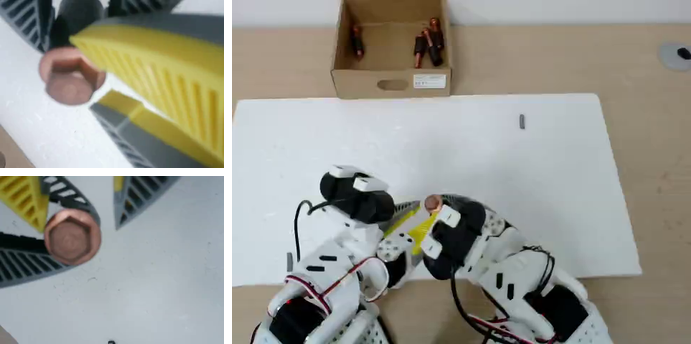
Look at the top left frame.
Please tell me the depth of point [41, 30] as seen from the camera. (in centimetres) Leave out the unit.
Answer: 8.1
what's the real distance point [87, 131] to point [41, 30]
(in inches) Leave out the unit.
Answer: 8.4
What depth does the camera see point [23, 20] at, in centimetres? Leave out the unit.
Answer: 7.4
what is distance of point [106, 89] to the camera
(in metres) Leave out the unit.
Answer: 0.312
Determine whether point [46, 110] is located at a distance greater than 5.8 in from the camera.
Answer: Yep
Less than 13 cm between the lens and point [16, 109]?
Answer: Nope
